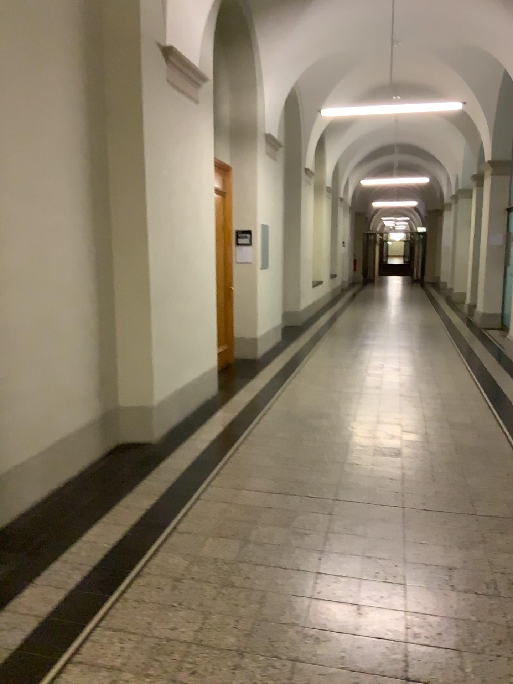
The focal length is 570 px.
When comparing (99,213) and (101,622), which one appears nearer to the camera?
(101,622)

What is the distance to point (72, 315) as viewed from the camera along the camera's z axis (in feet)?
12.3

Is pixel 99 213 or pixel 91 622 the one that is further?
pixel 99 213

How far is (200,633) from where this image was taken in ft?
7.42

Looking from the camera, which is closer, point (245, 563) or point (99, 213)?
point (245, 563)

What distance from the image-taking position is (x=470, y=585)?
257cm

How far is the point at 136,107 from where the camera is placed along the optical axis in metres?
4.08

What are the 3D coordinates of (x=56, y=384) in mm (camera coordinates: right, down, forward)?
(-1251, 316, 3588)

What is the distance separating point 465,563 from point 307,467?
4.50 feet

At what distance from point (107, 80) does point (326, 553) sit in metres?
3.41

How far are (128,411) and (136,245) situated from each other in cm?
127

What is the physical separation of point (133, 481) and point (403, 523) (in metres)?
1.72

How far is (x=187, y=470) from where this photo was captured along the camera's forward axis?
389 cm

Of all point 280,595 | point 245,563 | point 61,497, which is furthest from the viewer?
point 61,497

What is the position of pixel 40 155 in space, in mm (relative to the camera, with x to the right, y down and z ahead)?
(-1249, -1041, 3314)

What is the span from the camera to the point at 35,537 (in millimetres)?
2951

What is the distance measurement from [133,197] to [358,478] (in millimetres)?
2534

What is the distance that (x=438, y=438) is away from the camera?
4.45 metres

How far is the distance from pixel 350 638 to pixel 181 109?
13.8ft

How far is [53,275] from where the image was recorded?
138 inches

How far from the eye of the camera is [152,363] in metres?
4.48

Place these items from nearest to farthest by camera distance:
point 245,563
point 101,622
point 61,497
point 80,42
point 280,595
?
point 101,622
point 280,595
point 245,563
point 61,497
point 80,42

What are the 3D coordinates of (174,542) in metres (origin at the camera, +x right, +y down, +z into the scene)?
(-0.42, 1.07, 2.94)
